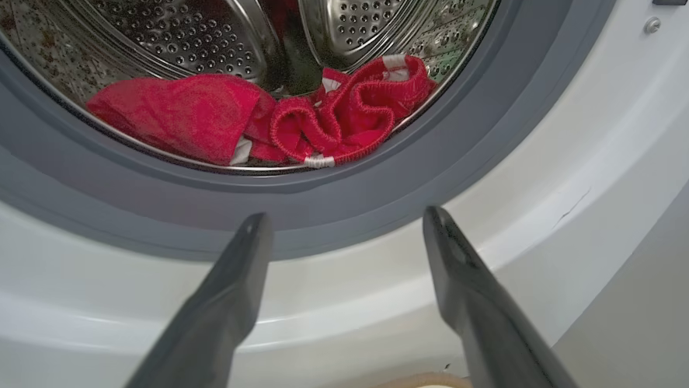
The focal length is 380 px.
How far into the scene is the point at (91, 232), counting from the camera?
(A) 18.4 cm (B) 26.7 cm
A
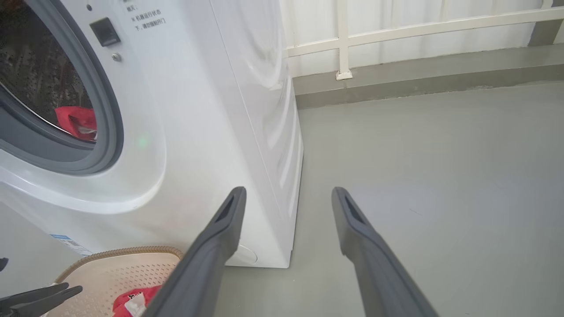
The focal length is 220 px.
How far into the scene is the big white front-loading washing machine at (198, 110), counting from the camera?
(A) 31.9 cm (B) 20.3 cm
B
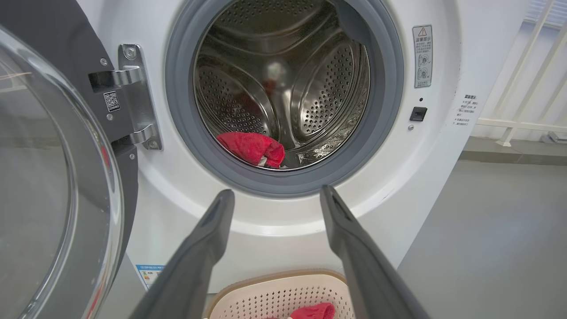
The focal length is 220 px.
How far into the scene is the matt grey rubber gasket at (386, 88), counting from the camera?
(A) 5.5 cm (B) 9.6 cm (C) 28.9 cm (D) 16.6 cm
C
